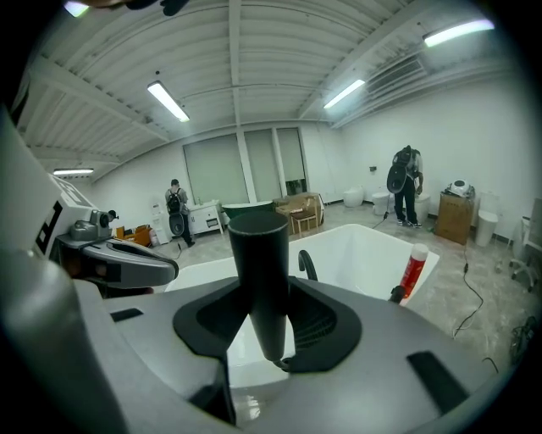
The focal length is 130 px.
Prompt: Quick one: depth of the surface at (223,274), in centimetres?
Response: about 85 centimetres

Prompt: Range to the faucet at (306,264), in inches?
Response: about 13 inches

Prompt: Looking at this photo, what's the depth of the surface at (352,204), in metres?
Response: about 3.38 metres

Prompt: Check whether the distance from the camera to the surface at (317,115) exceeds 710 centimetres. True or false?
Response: false

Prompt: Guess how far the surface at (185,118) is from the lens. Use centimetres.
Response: about 185 centimetres

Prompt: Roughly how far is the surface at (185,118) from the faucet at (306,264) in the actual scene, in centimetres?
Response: about 306 centimetres

